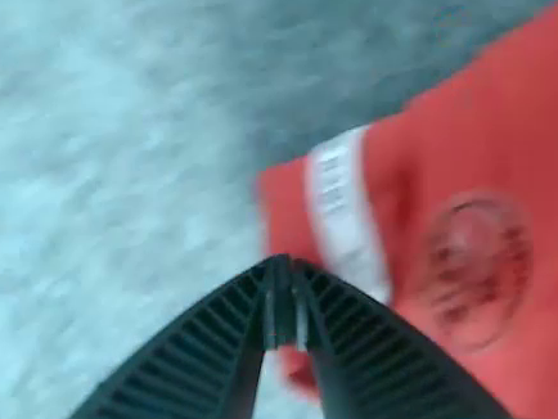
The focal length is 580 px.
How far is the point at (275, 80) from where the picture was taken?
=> 0.133 m
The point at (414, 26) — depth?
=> 0.123 m
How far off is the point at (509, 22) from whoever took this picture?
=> 0.119 m
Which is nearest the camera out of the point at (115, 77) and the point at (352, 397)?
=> the point at (352, 397)
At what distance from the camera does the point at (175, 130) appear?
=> 0.141 m
